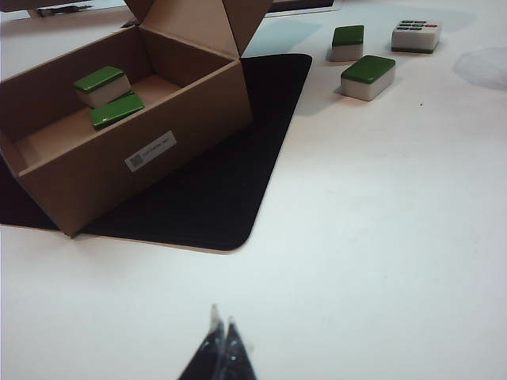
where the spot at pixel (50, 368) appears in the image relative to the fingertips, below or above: below
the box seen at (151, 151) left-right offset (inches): 3 to the left
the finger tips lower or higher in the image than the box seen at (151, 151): lower
